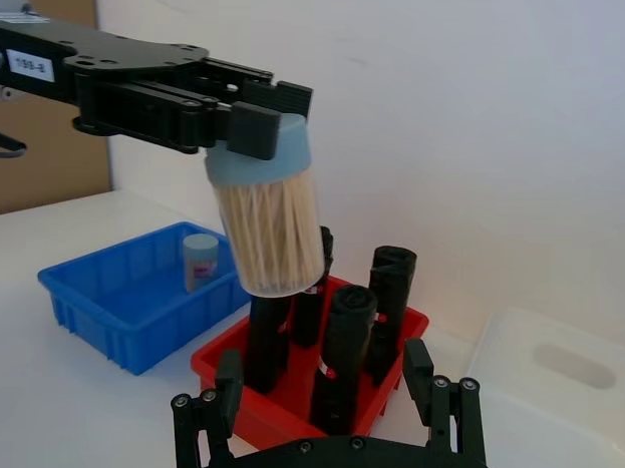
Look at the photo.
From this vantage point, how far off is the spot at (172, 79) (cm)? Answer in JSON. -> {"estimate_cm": 16.6}
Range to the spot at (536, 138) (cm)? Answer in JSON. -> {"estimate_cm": 44.7}
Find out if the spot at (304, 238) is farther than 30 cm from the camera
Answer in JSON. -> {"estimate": false}
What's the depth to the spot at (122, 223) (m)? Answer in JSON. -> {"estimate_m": 0.763}
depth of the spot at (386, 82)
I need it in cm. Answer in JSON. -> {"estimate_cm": 52.1}
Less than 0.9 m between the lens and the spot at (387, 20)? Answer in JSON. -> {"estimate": true}
